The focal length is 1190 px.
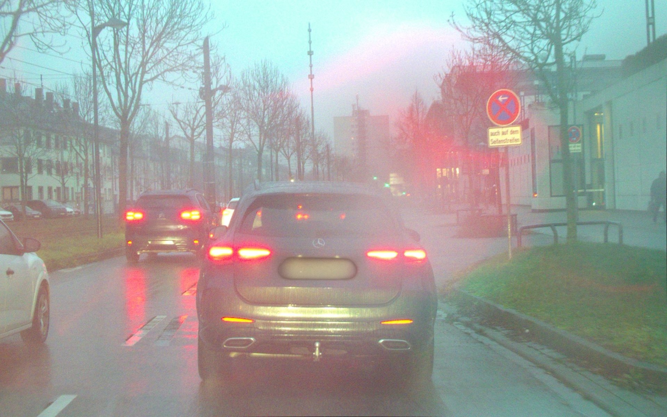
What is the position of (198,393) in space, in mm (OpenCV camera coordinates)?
(-920, 1298, 8242)

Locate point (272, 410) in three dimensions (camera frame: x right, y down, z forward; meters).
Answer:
(-0.41, 1.42, 8.26)

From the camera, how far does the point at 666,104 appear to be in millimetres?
44069

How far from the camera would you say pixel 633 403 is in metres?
8.43

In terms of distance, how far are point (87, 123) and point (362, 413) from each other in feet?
232

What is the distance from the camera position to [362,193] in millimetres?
8429

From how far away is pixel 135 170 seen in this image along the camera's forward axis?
36.9m

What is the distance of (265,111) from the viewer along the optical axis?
8417mm

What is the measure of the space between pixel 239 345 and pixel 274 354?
0.84 feet

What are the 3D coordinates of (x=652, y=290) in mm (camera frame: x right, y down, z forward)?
(3689, 987, 13684)

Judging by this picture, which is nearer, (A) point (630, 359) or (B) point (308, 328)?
(B) point (308, 328)

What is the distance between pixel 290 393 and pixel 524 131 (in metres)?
11.9

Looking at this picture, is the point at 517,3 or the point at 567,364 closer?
the point at 567,364

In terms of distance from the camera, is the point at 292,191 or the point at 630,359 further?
the point at 630,359

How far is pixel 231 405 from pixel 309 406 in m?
0.54

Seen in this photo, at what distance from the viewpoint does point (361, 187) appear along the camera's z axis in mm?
8415

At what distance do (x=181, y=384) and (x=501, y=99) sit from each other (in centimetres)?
1225

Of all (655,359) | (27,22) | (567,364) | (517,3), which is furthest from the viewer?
(27,22)

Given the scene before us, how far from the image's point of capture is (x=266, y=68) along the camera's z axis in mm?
8446

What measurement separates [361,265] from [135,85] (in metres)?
29.3

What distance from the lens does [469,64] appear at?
63.8 ft

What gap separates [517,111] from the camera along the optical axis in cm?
1944

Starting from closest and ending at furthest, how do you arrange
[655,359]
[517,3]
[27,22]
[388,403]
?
[388,403], [655,359], [517,3], [27,22]
